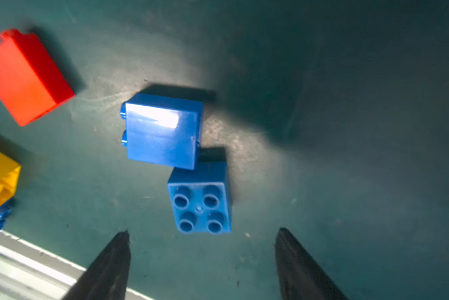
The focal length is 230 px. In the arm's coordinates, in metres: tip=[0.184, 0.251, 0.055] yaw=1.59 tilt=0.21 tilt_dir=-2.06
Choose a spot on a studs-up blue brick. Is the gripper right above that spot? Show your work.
Studs-up blue brick: pixel (199, 197)
Where the gripper would land: (203, 200)
Offset right in the picture ≈ -0.002 m
Offset up in the picture ≈ 0.000 m
Picture right, in the arm's axes = (cos(yaw), sin(yaw)) = (cos(1.59), sin(1.59)) = (-0.019, 1.000)
Picture up, in the arm's axes = (-sin(yaw), cos(yaw)) = (-1.000, -0.019)
Move = offset right × picture right + offset up × picture up = -0.002 × (-0.019, 1.000) + 0.000 × (-1.000, -0.019) = (0.000, -0.002) m
Goal = tip + move = (0.184, 0.251) + (0.000, -0.002) = (0.184, 0.249) m
Length of the move = √(0.000² + (-0.002)²) = 0.002 m
Lined up (within 0.02 m)? 0.002 < 0.02, so yes
